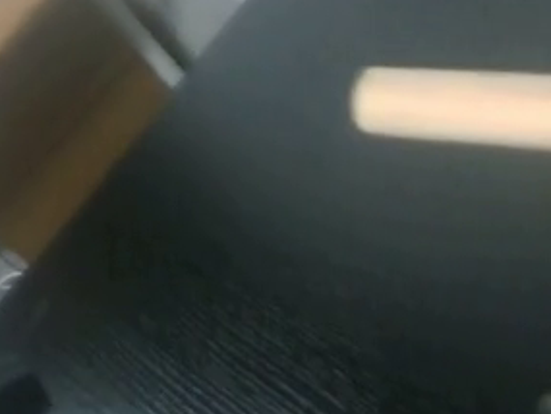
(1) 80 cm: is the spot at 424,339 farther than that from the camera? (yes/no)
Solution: no
